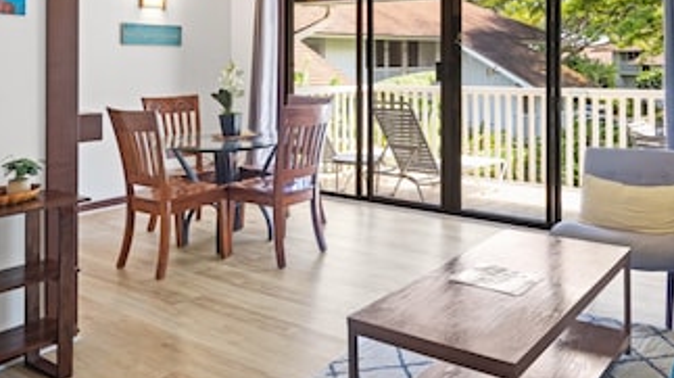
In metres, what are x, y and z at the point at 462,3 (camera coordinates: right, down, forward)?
(1.05, -1.55, 5.81)

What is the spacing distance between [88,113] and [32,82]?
3132 millimetres

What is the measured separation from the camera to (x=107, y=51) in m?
6.26

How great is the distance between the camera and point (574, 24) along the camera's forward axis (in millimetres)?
5233

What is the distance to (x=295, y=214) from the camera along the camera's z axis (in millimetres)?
6210

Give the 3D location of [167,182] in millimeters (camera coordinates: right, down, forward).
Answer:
(-1052, -46, 4560)

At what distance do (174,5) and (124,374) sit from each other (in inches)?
177

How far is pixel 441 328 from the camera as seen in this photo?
224 centimetres

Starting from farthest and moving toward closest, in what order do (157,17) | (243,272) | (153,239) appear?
(157,17) > (153,239) > (243,272)

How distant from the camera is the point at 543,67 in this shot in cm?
540

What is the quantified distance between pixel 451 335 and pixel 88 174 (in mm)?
4795

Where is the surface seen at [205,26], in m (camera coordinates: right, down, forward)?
(-1.29, -1.62, 7.08)

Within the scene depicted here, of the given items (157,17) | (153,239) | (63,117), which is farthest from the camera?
(157,17)

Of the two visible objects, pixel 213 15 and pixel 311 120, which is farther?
pixel 213 15

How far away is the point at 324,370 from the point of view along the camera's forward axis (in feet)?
10.1

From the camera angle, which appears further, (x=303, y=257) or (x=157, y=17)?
(x=157, y=17)

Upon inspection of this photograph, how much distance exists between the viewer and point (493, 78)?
5859 millimetres

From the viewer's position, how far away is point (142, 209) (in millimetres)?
4568

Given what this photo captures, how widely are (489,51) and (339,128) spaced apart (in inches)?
74.1

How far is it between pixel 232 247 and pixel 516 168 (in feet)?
8.33

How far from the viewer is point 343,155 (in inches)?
277

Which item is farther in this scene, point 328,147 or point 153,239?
point 328,147

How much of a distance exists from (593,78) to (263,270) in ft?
9.41
